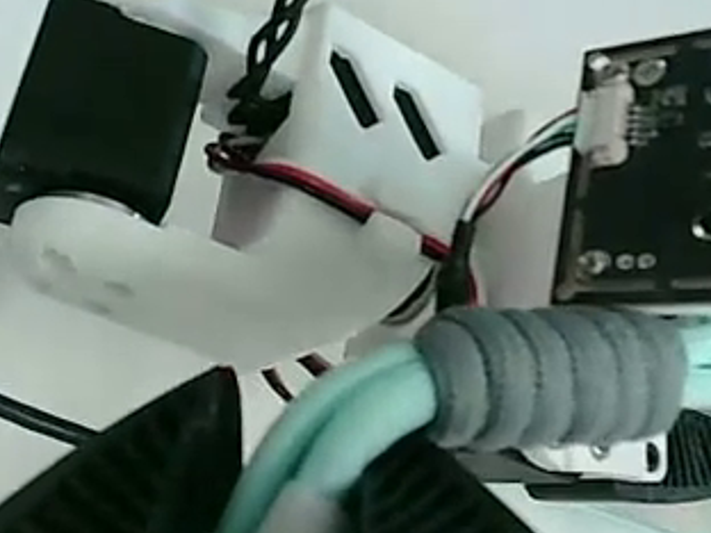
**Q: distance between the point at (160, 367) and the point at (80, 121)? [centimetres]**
20.6 centimetres

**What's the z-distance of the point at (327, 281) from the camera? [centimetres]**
18.1 centimetres

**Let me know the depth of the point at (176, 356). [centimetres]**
36.7 centimetres

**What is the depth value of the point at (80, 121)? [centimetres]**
16.9 centimetres

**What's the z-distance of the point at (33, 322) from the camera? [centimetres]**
35.6 centimetres

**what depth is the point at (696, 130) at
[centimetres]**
16.9 centimetres

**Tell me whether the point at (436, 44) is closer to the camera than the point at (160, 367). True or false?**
False

